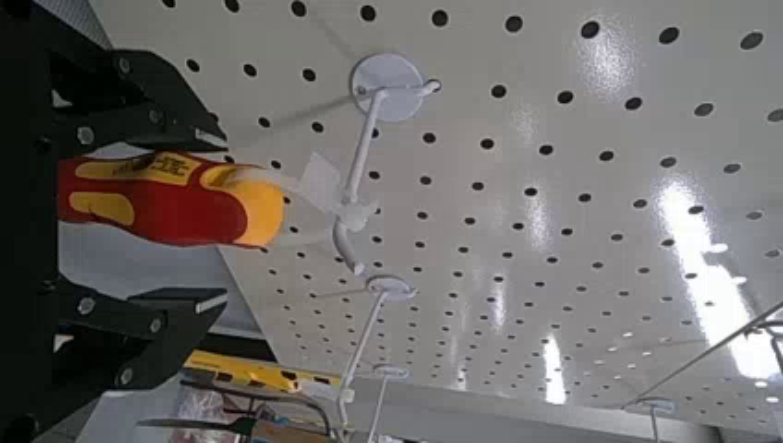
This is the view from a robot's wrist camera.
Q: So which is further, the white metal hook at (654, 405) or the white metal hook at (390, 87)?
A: the white metal hook at (654, 405)
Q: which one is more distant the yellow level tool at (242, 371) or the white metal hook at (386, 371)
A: the white metal hook
